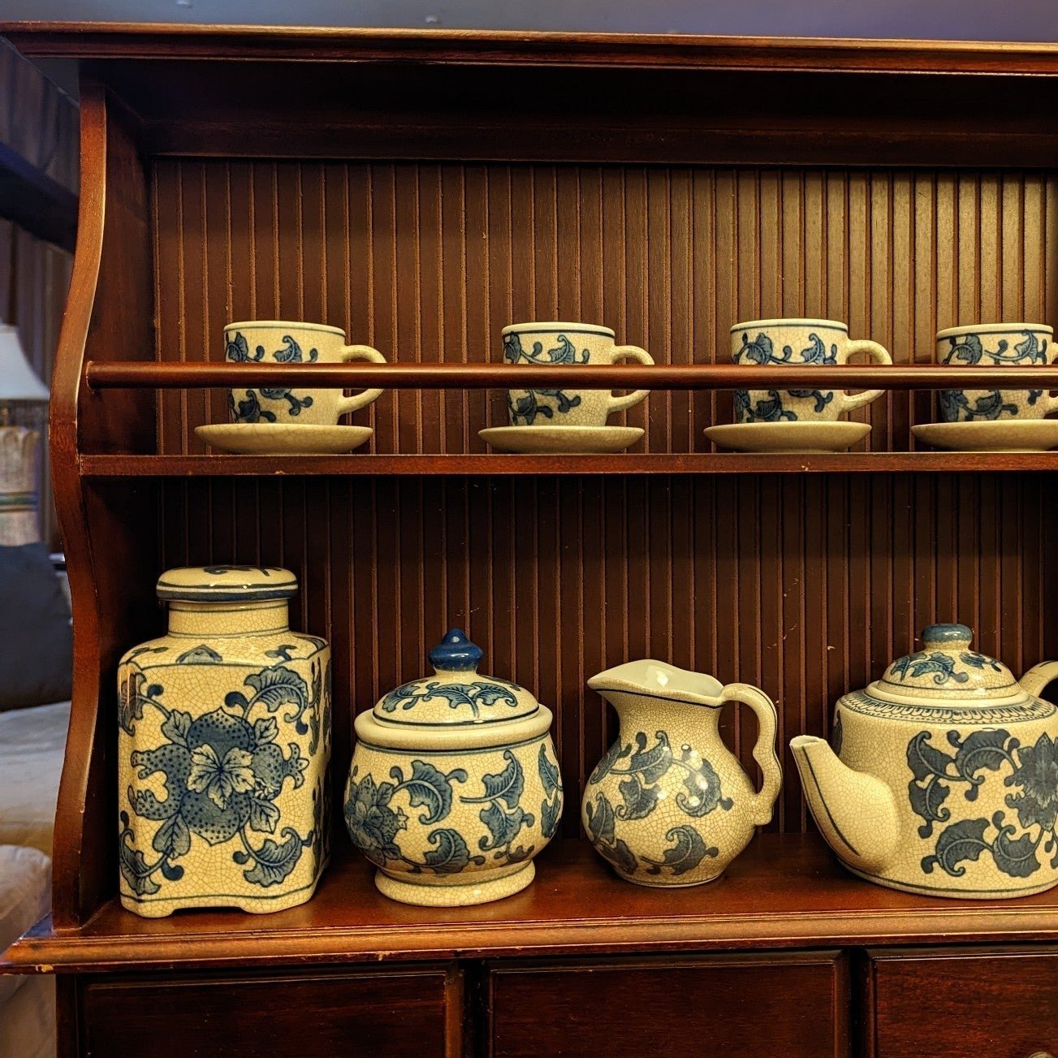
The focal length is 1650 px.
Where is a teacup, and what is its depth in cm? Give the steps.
Location: (798, 354)
Endpoints: (738, 364), (891, 363)
Size in the image = √((891 - 738)² + (364 - 363)²) = 153 px
True size ≈ 9.3 cm
Distance from the camera = focal length · true size / size in the image = 1650 · 9.3 / 153 = 100.3 cm
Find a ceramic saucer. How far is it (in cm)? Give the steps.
Location: (283, 438)
Endpoints: (198, 435), (369, 438)
Size in the image = √((369 - 198)² + (438 - 435)²) = 171 px
True size ≈ 10.1 cm
Distance from the camera = focal length · true size / size in the image = 1650 · 10.1 / 171 = 97.5 cm
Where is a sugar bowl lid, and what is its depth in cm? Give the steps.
Location: (452, 706)
Endpoints: (356, 719), (543, 706)
Size in the image = √((543 - 356)² + (719 - 706)²) = 187 px
True size ≈ 11.0 cm
Distance from the camera = focal length · true size / size in the image = 1650 · 11.0 / 187 = 97.1 cm
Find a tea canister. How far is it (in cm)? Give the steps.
Location: (224, 750)
Endpoints: (216, 906), (231, 565)
Size in the image = √((231 - 216)² + (906 - 565)²) = 341 px
True size ≈ 19.7 cm
Distance from the camera = focal length · true size / size in the image = 1650 · 19.7 / 341 = 95.3 cm
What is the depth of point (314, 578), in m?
1.088
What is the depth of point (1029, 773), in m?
0.974
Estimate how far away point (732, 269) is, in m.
1.102
